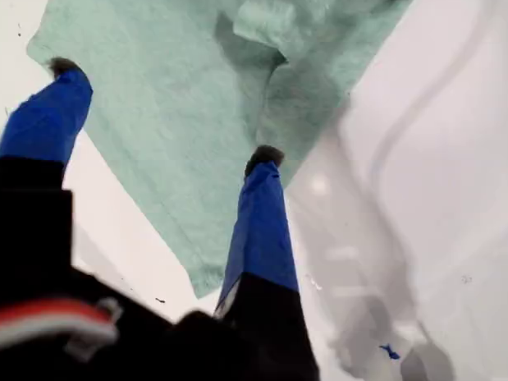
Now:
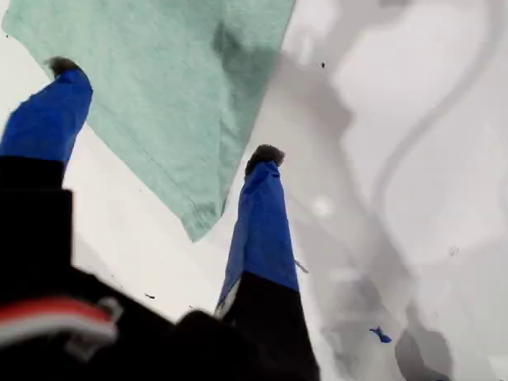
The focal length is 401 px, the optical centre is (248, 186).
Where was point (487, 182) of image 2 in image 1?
[501, 216]
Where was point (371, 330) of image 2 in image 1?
[381, 347]
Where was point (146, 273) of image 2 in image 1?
[155, 278]
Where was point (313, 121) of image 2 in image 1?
[333, 147]
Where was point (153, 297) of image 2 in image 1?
[162, 301]
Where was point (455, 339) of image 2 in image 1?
[461, 358]
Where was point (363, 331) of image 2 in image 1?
[373, 347]
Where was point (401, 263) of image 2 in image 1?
[413, 286]
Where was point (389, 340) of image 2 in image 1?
[398, 357]
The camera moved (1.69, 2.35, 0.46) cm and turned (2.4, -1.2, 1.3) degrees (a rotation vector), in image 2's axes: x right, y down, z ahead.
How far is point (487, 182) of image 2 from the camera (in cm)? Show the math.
Match in image 1: (501, 216)
Lens distortion: small
Corrected for the turn = (501, 216) rotated by (-2.4, 1.2, -1.3) degrees = (515, 228)
Disparity in y = 228 - 182 = 46 px
Pixels from centre = 228 - 186 = 42 px
Depth = (focal length · move down - pixels from centre · move ahead) / disparity = (401 · 2.35 - 42 · 0.46) / 46 = (942.35 - 19.32) / 46 = 923.03 / 46 = 20.1 cm
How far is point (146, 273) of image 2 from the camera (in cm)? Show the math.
Match in image 1: (155, 278)
Lens distortion: small
Corrected for the turn = (155, 278) rotated by (-2.4, 1.2, -1.3) degrees = (165, 297)
Disparity in y = 297 - 273 = 24 px
Pixels from centre = 297 - 186 = 111 px
Depth = (focal length · move down - pixels from centre · move ahead) / disparity = (401 · 2.35 - 111 · 0.46) / 24 = (942.35 - 51.06) / 24 = 891.29 / 24 = 37.1 cm
